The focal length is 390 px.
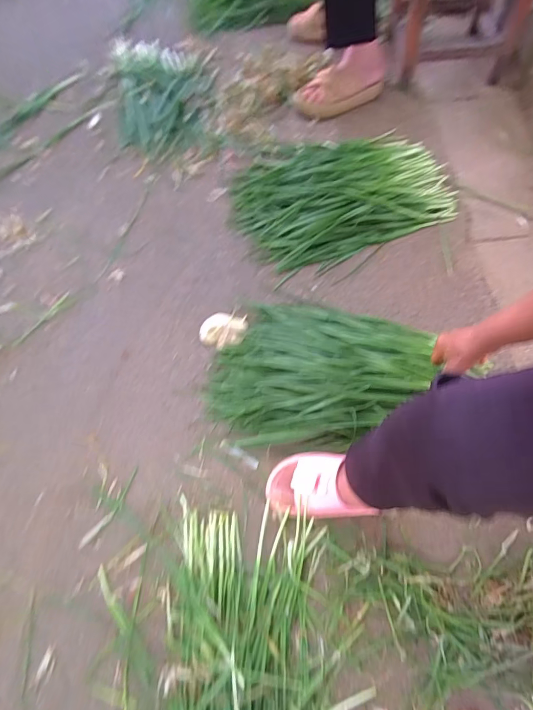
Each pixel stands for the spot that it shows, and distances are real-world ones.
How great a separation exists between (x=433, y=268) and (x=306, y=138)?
505 millimetres

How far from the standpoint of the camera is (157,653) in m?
0.532

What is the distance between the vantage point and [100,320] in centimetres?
83.4

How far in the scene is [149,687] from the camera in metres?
0.518

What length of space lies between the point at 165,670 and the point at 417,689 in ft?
1.162

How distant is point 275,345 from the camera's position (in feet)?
2.334

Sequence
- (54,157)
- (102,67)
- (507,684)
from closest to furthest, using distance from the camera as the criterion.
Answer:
(507,684), (54,157), (102,67)

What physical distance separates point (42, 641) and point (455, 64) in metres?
1.561

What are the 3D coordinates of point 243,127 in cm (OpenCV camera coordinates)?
(-5.4, -59.8, 108.5)

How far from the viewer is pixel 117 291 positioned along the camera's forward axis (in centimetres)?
86.1

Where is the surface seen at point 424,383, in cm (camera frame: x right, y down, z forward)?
(25.7, 4.8, 60.6)

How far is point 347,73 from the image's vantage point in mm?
1069

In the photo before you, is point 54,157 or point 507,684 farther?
point 54,157

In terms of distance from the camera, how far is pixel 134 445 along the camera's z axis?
2.298ft

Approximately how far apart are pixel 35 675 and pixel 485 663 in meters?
0.645

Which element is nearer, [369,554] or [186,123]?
[369,554]

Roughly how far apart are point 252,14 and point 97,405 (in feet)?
4.541

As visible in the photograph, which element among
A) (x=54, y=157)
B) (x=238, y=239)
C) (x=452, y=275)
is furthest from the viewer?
(x=54, y=157)

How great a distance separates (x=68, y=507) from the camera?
2.167 ft

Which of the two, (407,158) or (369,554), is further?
(407,158)

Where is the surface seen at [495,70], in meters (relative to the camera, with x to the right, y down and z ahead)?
(0.617, -0.755, 1.057)

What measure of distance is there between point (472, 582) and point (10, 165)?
141.3 cm

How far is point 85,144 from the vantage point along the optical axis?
3.678 ft
